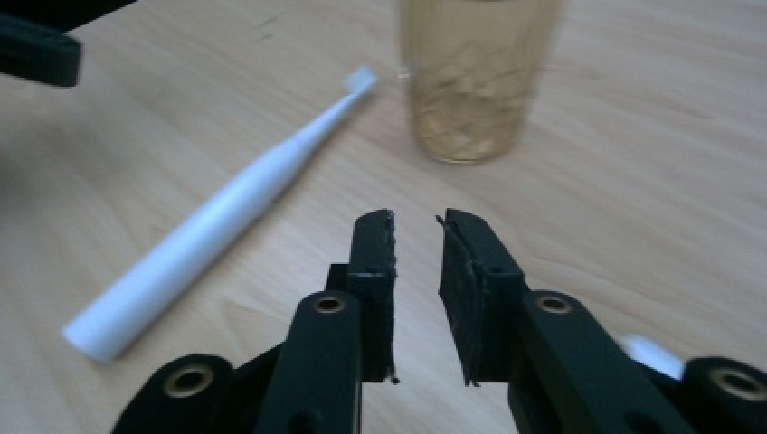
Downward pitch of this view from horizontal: 54 degrees
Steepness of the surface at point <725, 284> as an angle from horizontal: 0 degrees
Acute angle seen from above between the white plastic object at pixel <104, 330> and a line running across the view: 59 degrees
